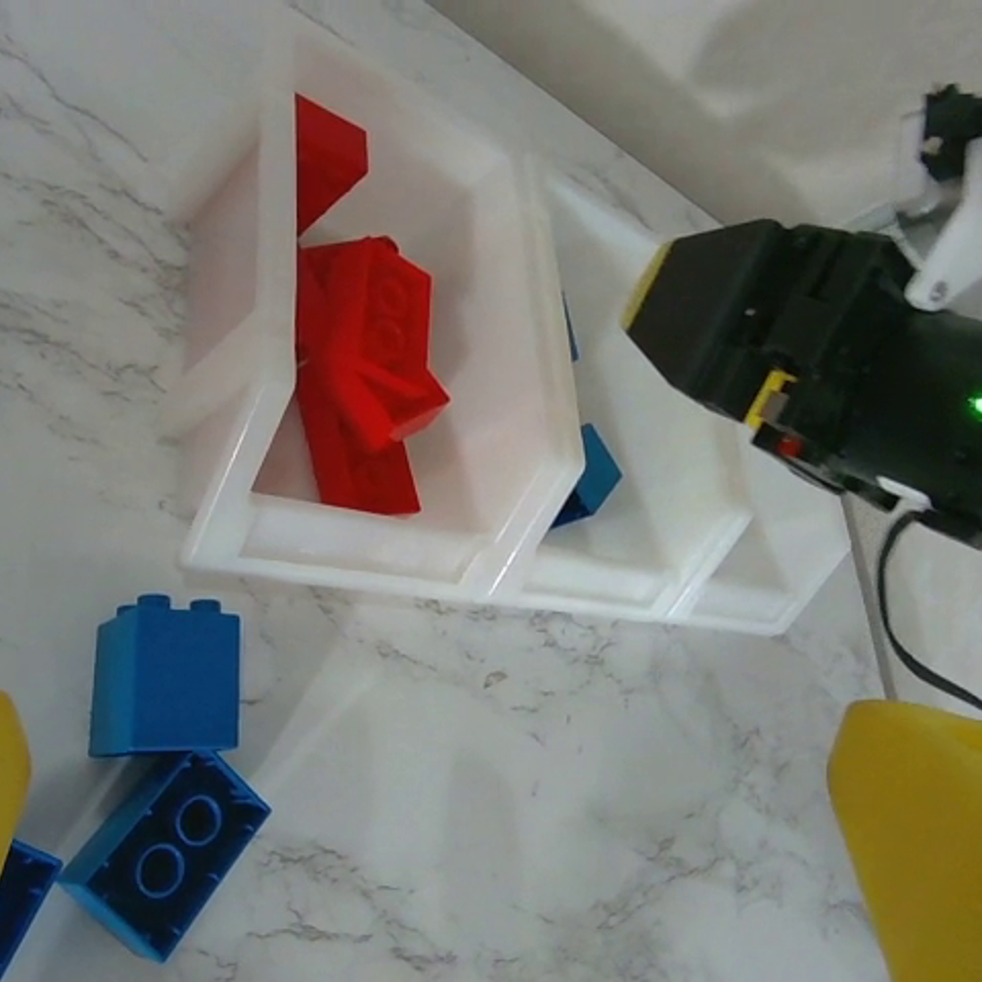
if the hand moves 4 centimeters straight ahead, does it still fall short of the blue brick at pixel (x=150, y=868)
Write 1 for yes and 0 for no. 1
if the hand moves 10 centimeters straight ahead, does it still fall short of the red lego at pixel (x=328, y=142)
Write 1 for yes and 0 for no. 1
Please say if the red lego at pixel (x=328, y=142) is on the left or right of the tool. left
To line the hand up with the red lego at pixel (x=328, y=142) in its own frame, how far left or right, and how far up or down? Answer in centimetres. left: 3.6, up: 4.1
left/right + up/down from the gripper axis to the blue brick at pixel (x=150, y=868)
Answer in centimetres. left: 7.4, down: 12.0
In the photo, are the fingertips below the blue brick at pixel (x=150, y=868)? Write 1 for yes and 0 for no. 0
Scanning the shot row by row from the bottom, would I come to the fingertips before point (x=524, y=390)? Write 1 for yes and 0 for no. 1
